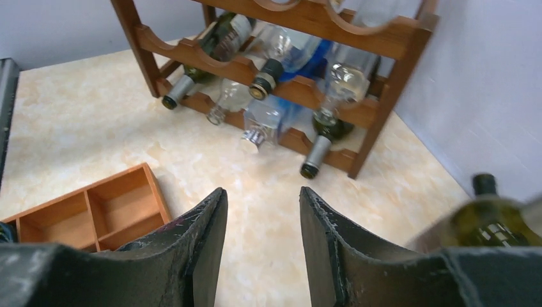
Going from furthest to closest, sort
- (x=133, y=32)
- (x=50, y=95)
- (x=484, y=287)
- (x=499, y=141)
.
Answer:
(x=50, y=95) > (x=133, y=32) > (x=499, y=141) > (x=484, y=287)

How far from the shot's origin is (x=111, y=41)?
2.217ft

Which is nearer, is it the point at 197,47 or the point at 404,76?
the point at 404,76

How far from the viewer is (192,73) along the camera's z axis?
1.741 ft

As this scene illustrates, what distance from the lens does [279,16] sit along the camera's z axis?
1.012 feet

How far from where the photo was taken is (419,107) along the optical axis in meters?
0.52

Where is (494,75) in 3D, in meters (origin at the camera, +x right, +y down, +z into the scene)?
(0.312, -0.112, 0.382)

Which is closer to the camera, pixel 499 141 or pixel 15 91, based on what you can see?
pixel 499 141

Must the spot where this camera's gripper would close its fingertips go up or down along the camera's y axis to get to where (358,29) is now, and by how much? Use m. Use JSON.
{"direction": "up", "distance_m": 0.153}

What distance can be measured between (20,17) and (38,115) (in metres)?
0.23

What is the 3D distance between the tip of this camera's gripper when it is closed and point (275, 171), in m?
0.32

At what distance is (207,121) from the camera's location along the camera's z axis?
53.1 cm

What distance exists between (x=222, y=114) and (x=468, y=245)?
397 millimetres

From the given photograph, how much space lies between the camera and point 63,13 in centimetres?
59.8

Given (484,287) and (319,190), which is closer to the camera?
(484,287)

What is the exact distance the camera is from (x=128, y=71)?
61.1 cm

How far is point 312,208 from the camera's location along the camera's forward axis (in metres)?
0.11

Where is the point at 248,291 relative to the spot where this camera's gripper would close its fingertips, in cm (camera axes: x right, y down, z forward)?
(-2.5, 15.9, 21.3)

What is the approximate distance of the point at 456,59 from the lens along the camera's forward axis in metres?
0.43

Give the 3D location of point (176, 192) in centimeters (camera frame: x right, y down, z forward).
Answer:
(-15.3, 6.0, 44.3)

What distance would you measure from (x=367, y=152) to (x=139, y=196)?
356mm

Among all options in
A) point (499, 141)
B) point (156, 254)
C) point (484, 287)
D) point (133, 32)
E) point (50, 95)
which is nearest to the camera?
point (484, 287)

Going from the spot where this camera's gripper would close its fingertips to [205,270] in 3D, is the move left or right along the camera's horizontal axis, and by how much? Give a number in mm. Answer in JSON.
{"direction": "left", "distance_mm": 19}

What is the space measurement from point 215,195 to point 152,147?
41.5cm

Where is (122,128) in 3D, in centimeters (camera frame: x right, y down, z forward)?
(-28.0, -5.1, 51.7)

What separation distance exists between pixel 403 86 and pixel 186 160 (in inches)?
13.90

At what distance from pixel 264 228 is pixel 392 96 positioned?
0.25 m
